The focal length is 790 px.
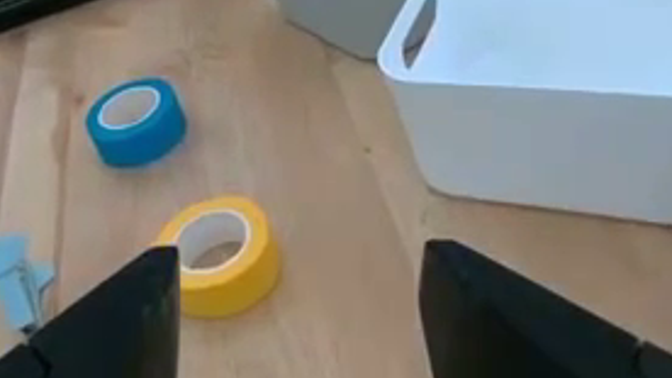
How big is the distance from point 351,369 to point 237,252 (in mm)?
99

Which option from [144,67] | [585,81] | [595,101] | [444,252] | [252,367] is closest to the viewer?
[444,252]

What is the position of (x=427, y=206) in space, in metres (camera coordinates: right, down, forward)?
(0.045, 0.008, 0.418)

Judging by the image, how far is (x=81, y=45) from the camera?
62.7 centimetres

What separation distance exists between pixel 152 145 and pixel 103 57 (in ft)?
0.503

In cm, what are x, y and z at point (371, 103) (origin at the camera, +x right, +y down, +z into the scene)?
(2.0, -5.2, 48.7)

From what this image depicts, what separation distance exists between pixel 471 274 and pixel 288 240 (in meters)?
0.327

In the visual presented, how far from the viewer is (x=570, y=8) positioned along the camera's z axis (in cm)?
45.0

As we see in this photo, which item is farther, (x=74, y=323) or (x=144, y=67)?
(x=144, y=67)

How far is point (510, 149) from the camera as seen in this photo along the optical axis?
1.237 feet

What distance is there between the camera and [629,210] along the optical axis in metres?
0.378

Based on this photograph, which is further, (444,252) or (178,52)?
(178,52)

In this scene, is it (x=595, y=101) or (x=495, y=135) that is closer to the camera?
(x=595, y=101)

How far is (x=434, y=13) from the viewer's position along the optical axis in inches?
16.94

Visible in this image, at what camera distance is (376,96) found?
490 mm

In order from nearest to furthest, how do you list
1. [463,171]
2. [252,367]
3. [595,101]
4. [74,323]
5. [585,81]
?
[74,323], [595,101], [252,367], [463,171], [585,81]

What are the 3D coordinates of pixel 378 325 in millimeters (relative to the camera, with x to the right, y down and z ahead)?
(18, 62, 371)

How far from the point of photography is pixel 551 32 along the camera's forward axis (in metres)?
0.461

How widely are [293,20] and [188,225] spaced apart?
21.0 cm

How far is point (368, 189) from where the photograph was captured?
1.430 feet

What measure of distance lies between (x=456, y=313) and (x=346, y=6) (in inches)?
16.30

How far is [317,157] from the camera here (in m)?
0.462

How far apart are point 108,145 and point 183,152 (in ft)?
0.157
